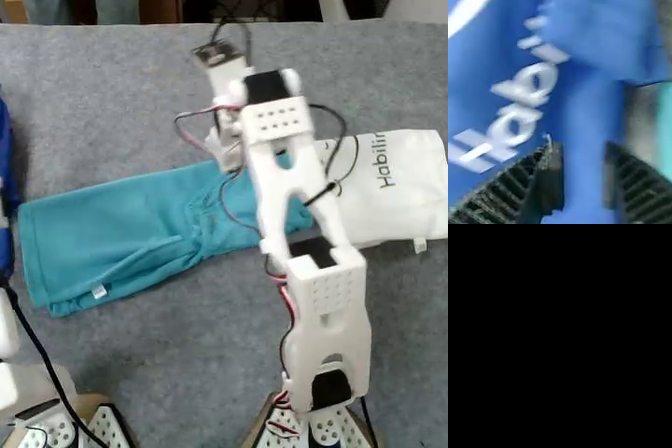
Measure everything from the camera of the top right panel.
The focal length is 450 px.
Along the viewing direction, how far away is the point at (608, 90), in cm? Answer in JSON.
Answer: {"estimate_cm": 15.6}
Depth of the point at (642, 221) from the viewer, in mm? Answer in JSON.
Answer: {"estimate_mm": 94}
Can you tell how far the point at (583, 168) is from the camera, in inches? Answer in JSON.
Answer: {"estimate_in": 6.5}
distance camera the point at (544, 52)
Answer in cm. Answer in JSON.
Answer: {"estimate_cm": 13.7}
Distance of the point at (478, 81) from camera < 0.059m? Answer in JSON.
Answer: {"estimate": false}
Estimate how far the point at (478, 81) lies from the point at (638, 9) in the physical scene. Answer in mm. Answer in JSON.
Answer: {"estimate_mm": 53}
